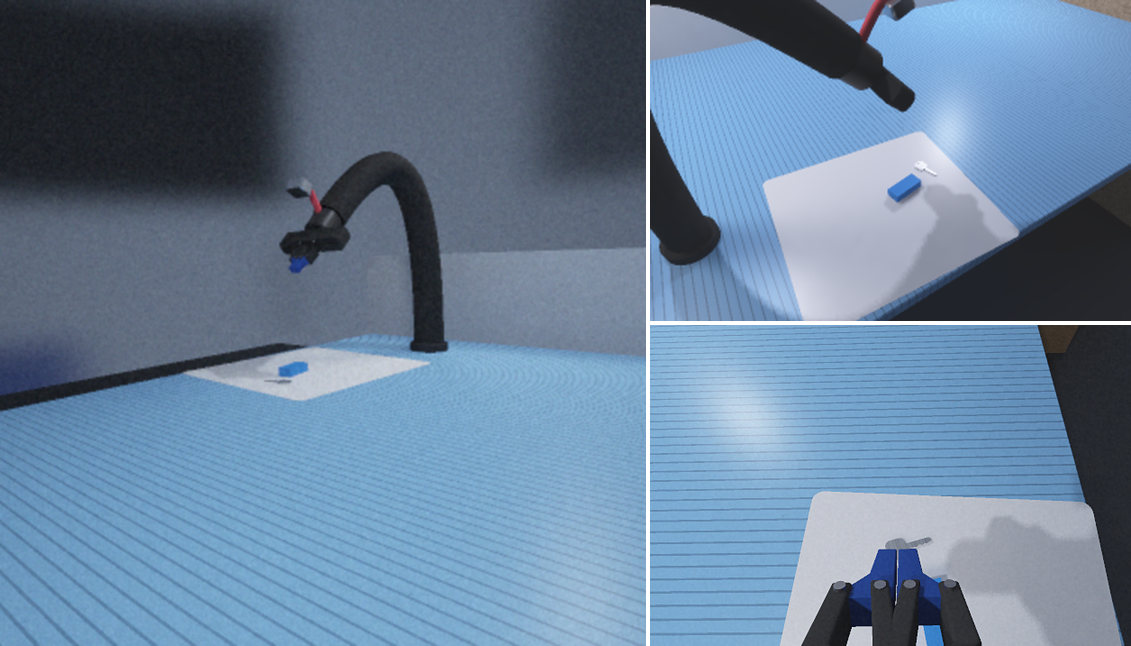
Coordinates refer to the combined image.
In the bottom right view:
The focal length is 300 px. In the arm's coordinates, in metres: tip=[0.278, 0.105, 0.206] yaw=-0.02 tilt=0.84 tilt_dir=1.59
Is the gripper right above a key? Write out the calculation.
Key: at (902, 544)
Going straight down, the gripper lands at: (912, 598)
Offset right in the image ≈ -0.010 m
Offset up in the image ≈ 0.058 m
Image right, in the arm's axes = (cos(yaw), sin(yaw)) = (cos(-0.02), sin(-0.02)) = (1.000, -0.020)
Image up, in the arm's axes = (-sin(yaw), cos(yaw)) = (0.020, 1.000)
Move = offset right * image right + offset up * image up = -0.010 * (1.000, -0.020) + 0.058 * (0.020, 1.000) = (-0.009, 0.058) m
Target = tip + move = (0.278, 0.105) + (-0.009, 0.058) = (0.269, 0.163) m
Distance to move = sqrt((-0.009)^2 + 0.058^2) = 0.059 m
Lined up (within 0.02 m)? 0.059 >= 0.02, so no
